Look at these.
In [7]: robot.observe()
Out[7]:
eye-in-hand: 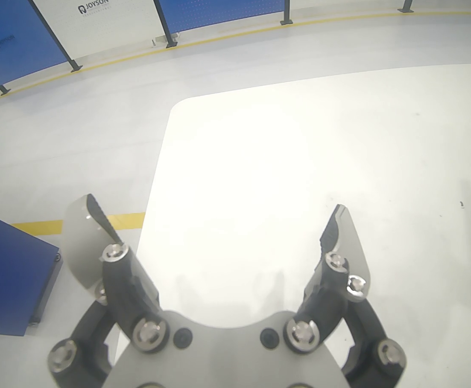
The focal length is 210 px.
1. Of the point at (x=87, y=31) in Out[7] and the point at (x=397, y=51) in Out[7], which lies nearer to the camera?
the point at (x=397, y=51) in Out[7]
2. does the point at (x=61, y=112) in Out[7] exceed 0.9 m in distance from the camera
yes
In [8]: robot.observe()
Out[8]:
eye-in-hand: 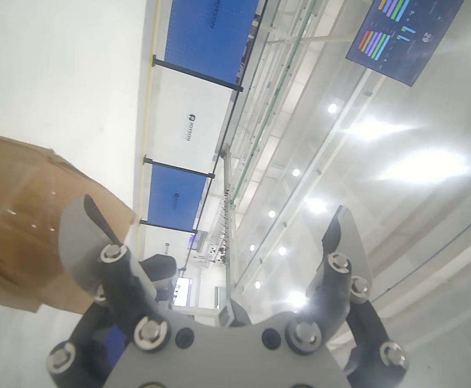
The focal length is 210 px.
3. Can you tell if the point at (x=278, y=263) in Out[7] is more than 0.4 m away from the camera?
no
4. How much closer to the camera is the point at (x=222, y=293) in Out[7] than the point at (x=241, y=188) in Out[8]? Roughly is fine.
8.51 m
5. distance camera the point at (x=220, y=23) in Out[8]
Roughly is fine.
2.36 m
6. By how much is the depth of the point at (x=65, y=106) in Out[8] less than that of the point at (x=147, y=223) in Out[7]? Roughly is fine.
0.11 m
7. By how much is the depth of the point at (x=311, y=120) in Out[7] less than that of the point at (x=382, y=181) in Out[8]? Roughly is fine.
4.44 m
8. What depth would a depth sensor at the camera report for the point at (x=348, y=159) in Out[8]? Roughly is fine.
5.08 m
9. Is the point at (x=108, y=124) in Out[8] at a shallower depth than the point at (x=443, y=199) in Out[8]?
yes
